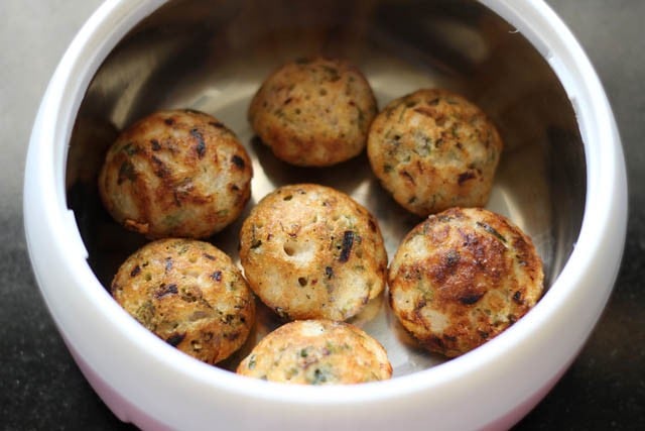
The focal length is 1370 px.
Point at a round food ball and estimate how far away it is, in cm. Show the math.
Location: (464, 279)
Endpoints: (397, 315), (530, 242)
Apparent size = √((530 - 397)² + (315 - 242)²) = 152 px
True size ≈ 4.3 cm
Distance = focal length · true size / apparent size = 1370 · 4.3 / 152 = 38.8 cm
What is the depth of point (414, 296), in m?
0.391
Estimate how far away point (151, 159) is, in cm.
40.3
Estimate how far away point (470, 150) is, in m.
0.413
